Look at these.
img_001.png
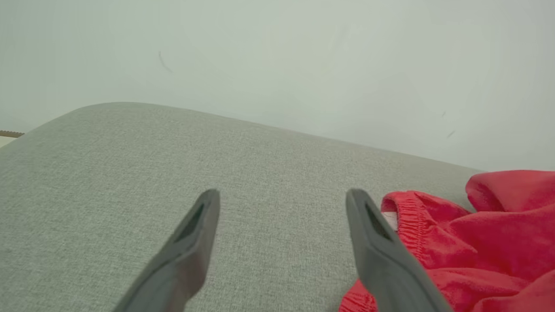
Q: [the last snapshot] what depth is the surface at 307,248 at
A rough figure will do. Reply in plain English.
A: Approximately 23 cm.
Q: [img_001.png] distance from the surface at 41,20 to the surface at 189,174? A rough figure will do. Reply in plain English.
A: ~50 cm
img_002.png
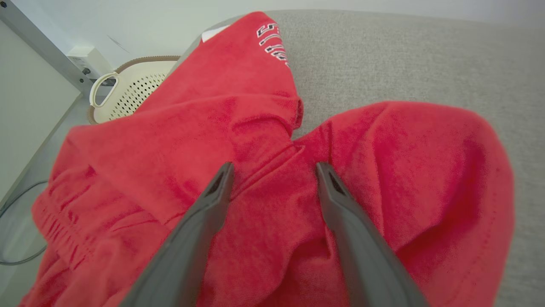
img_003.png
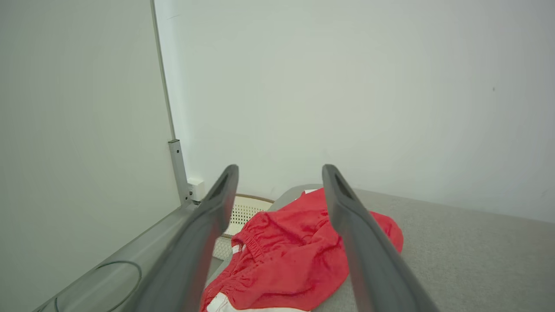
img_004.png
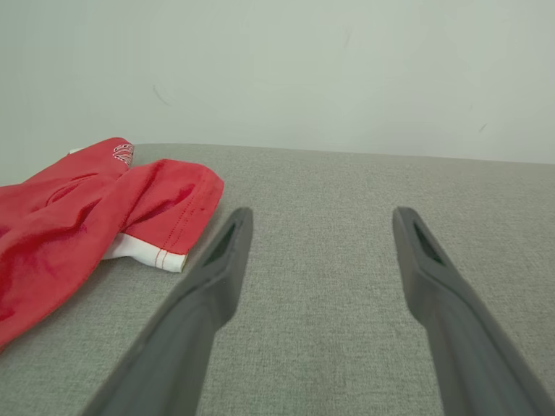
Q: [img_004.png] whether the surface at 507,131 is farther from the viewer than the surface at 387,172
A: Yes
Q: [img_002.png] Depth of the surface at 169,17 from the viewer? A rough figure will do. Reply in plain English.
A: I'd estimate 41 cm.
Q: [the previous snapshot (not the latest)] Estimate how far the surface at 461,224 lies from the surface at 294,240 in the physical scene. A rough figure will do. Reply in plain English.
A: About 28 cm apart.
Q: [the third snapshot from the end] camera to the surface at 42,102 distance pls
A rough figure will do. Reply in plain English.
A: Depth: 52 cm.
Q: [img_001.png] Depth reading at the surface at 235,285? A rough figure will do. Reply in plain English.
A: It's roughly 20 cm from the lens.
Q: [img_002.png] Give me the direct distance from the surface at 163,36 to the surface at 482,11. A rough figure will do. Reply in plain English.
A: 57 cm or so.
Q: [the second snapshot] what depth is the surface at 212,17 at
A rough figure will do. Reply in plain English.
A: Looks like 39 cm.
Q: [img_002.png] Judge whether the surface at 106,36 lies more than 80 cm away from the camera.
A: No
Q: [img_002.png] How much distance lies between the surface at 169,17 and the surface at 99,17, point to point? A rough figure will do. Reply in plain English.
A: My estimate is 18 cm.
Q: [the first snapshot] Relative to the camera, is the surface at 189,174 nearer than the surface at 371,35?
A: Yes
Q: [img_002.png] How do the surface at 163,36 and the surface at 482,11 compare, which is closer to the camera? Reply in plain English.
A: Should be the surface at 482,11.
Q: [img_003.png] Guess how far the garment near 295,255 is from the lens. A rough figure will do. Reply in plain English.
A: 26 cm.
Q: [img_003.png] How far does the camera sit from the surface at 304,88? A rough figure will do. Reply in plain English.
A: Its depth is about 62 cm.
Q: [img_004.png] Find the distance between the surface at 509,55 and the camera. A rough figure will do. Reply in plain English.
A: 51 cm, roughly.
